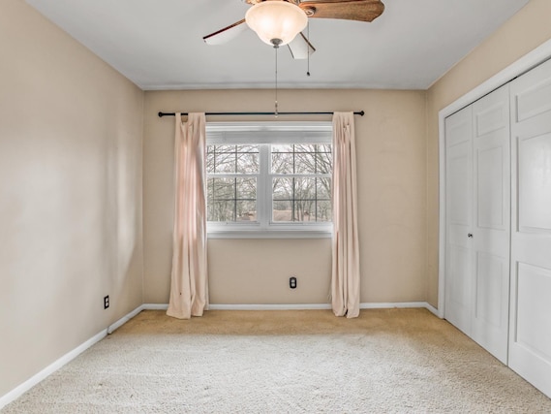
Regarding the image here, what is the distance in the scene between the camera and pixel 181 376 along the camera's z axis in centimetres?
222

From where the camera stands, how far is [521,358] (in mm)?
2087

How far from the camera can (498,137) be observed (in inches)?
91.4

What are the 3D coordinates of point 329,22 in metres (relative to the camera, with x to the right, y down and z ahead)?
(0.40, -1.33, 2.27)

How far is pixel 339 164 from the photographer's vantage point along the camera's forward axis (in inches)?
133

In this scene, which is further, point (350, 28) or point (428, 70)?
point (428, 70)

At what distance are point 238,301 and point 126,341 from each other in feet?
3.89

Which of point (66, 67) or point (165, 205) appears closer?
point (66, 67)

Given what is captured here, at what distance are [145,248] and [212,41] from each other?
250 cm

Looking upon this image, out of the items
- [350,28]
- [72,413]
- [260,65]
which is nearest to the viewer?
[72,413]

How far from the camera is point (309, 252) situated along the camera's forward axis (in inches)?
140

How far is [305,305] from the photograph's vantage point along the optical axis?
3.53 metres

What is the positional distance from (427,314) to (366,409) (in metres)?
1.82

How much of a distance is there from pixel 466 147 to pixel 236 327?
8.87 feet

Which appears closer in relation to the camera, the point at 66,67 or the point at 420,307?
the point at 66,67

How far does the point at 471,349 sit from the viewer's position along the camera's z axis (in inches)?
97.7

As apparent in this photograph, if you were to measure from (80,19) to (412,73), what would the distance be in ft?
9.37

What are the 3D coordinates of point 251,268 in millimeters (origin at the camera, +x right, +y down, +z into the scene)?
(-270, 690, 3575)

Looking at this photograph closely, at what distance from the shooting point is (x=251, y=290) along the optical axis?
3.58 metres

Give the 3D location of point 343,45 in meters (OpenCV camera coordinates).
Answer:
(0.56, -1.34, 2.59)

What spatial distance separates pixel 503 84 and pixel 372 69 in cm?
115

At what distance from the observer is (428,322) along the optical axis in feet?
10.1

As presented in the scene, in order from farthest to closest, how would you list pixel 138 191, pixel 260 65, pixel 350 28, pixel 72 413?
1. pixel 138 191
2. pixel 260 65
3. pixel 350 28
4. pixel 72 413
